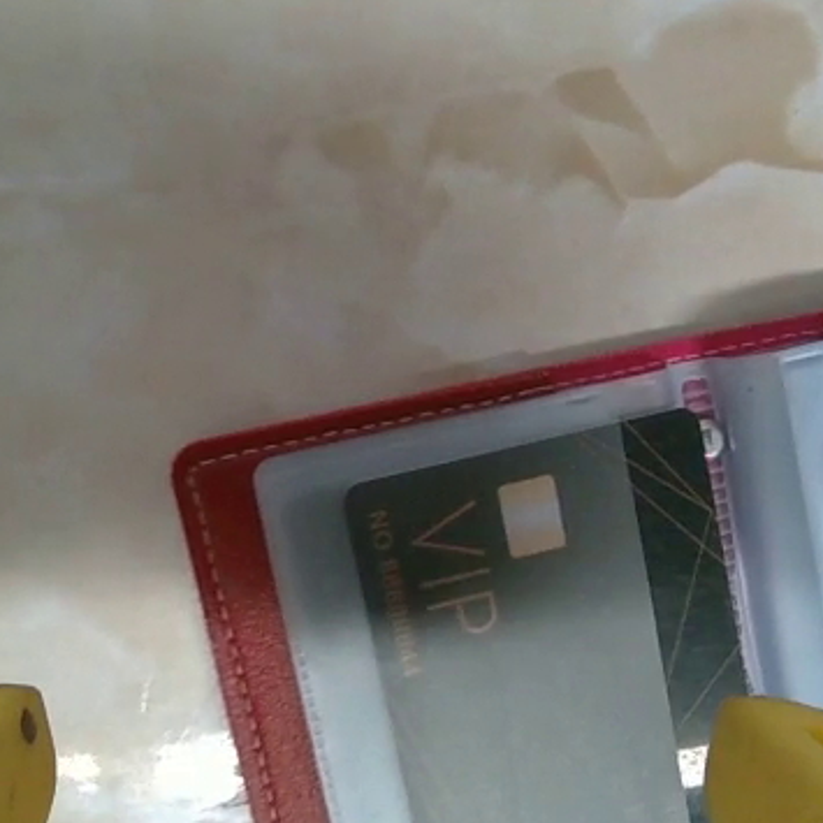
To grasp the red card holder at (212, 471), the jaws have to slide left.
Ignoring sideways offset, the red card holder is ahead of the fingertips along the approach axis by 0.05 meters.
